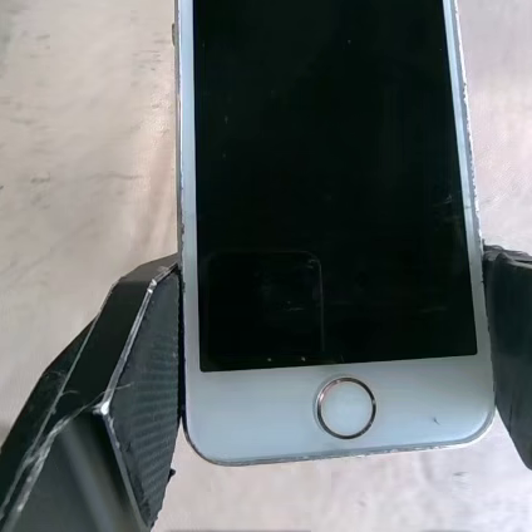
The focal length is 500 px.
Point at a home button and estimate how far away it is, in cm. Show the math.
Position in the image: (344, 407)
Endpoints: (345, 377), (345, 439)
Size in the image = 439 - 377 = 62 px
Actual size ≈ 1.0 cm
Depth = focal length · actual size / size in the image = 500 · 1.0 / 62 = 8.1 cm
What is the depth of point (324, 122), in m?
0.094
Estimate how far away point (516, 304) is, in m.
0.083
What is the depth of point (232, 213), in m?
0.089
